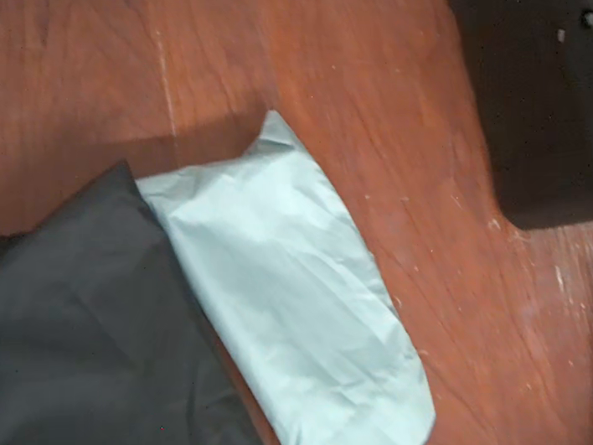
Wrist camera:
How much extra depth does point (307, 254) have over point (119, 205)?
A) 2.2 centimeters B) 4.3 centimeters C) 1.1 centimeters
B) 4.3 centimeters
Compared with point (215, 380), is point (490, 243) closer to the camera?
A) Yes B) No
B) No
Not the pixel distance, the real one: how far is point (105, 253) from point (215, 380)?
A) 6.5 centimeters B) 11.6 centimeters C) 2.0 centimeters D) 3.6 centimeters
A) 6.5 centimeters
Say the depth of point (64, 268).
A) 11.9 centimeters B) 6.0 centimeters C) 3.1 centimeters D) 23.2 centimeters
D) 23.2 centimeters
